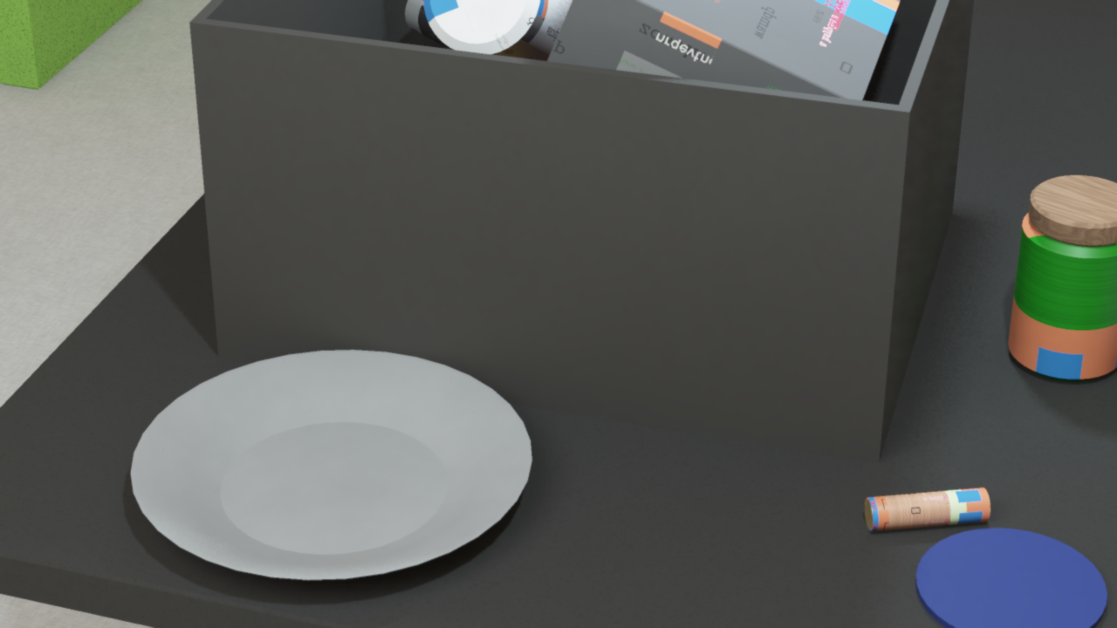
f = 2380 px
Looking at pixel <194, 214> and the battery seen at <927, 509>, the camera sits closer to the battery seen at <927, 509>.
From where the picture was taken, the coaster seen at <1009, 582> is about 1.24 m away.
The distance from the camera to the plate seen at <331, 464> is 1.33 m.
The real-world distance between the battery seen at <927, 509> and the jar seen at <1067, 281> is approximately 0.18 m.
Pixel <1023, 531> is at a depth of 1.28 m.
